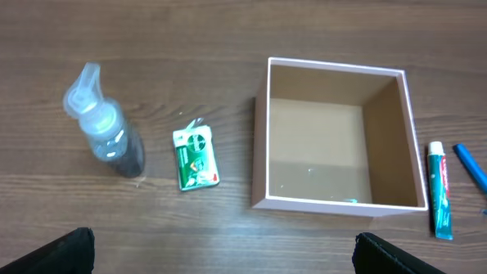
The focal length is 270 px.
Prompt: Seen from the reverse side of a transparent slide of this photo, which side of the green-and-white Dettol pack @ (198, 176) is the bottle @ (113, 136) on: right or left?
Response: right

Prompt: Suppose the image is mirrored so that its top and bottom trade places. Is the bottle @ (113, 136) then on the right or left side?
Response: left

